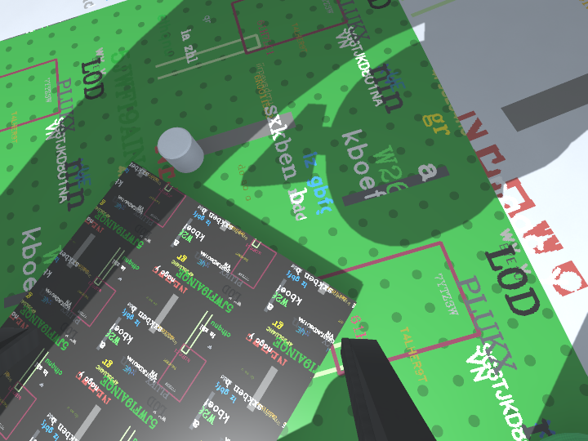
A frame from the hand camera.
1. Using depth, how far is the cylinder at (180, 149) from the book at (166, 328)? Round it.
roughly 10 cm
2. depth from camera for the cylinder at (180, 149)
Round it.
roughly 19 cm
3. Please estimate how far point (110, 265) lies from point (383, 345). Round it.
roughly 15 cm
4. For this image, determine the depth of point (118, 433). Round it.
roughly 16 cm
5. what is distance between point (118, 433) and point (492, 269)
Round it.
roughly 20 cm
